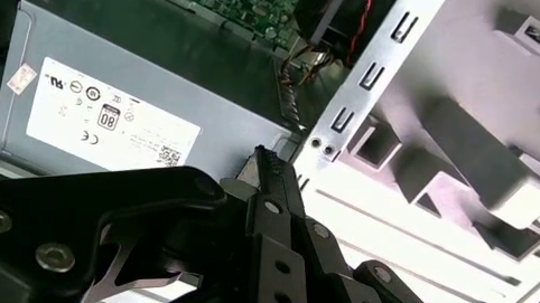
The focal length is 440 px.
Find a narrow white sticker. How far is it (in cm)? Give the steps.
Position in the image: (85, 117)
Endpoints: (35, 95), (184, 163)
Size in the image = sqrt((184 - 35)^2 + (163 - 95)^2) = 164 px
Actual size: about 7.7 cm
Distance from the camera = focal length * actual size / size in the image = 440 * 7.7 / 164 = 20.7 cm
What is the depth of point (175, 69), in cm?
20.4
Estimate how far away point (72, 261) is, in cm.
7.5
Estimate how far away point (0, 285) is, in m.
0.07
